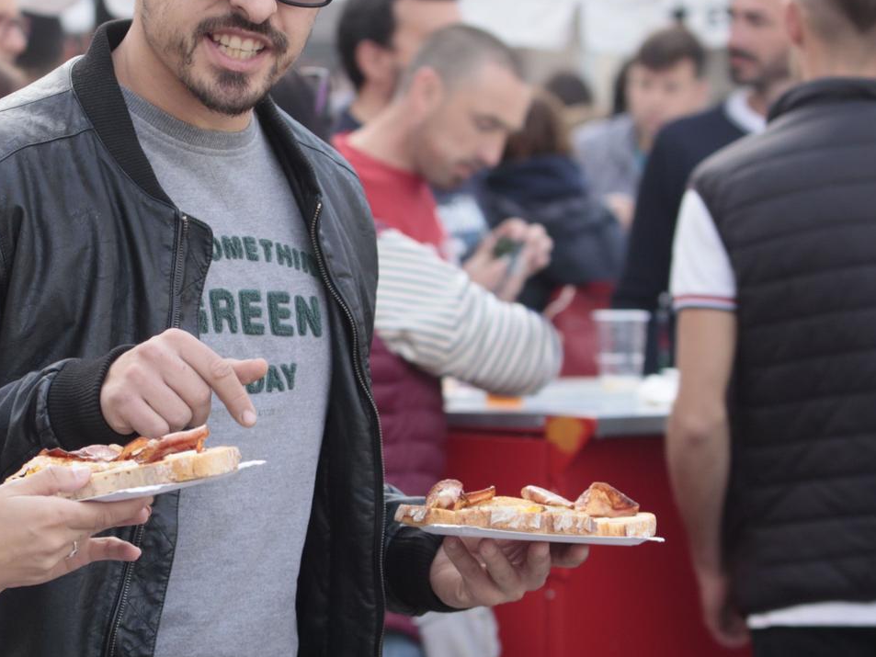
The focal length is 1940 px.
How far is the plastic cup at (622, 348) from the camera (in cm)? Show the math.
Opposite edges: (622, 309), (622, 379)
Real span: about 19.8 cm
Span in pixels = 379 - 309 = 70 px
Distance from the camera = focal length * real span / span in pixels = 1940 * 19.8 / 70 = 548.7 cm
